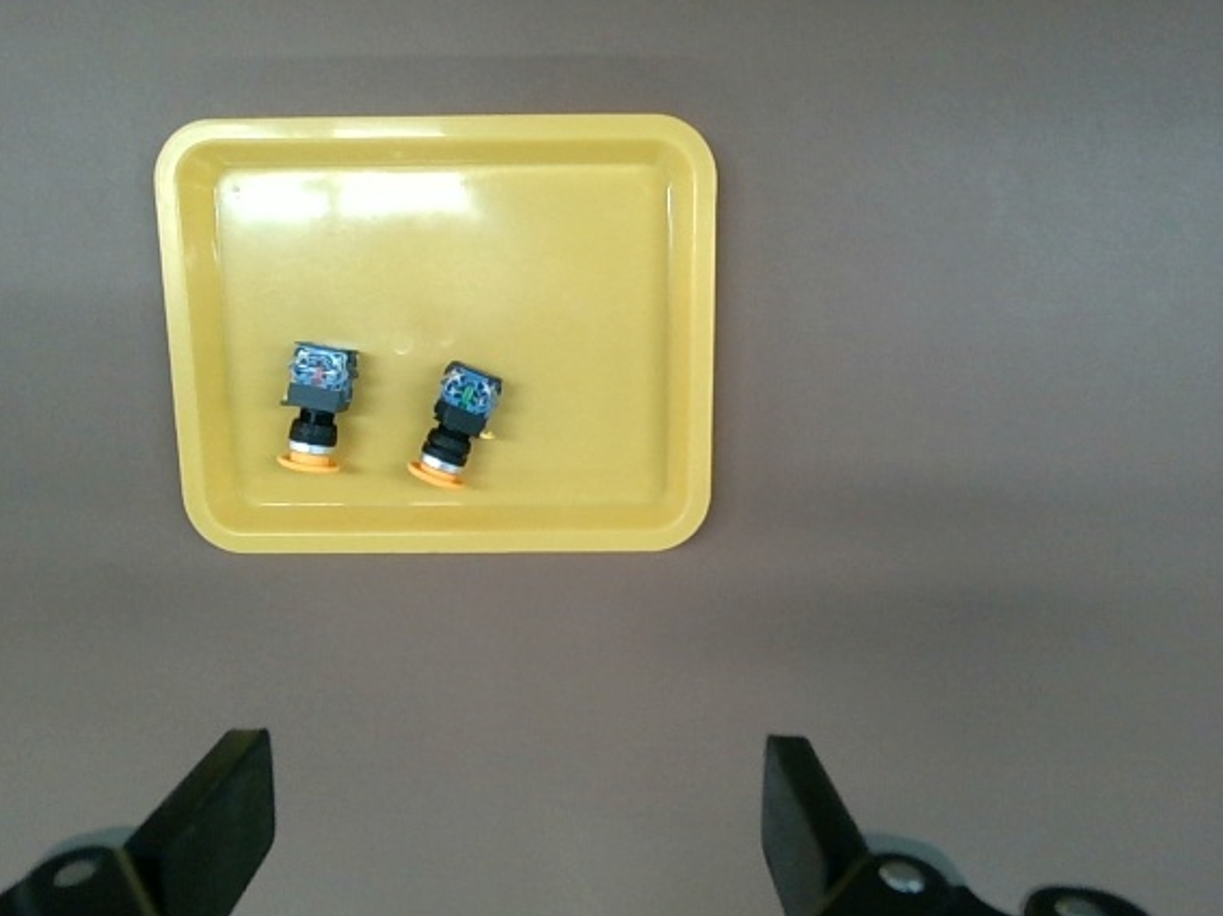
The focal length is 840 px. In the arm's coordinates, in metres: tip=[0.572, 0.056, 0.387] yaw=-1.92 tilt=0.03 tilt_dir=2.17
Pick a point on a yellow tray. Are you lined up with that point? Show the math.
Yellow tray: at (526, 249)
Spot straight below the gripper: (571, 455)
Error right in the picture ≈ -0.027 m
Error up in the picture ≈ 0.133 m
Picture right, in the arm's axes = (cos(yaw), sin(yaw)) = (cos(-1.92), sin(-1.92)) = (-0.342, -0.940)
Picture up, in the arm's axes = (-sin(yaw), cos(yaw)) = (0.940, -0.342)
Move = error right · picture right + error up · picture up = -0.027 · (-0.342, -0.940) + 0.133 · (0.940, -0.342) = (0.134, -0.020) m
New position = tip + move = (0.572, 0.056) + (0.134, -0.020) = (0.706, 0.036) m
Distance to move = √(0.134² + (-0.020)²) = 0.135 m
Lined up (within 0.02 m)? 0.135 ≥ 0.02, so no
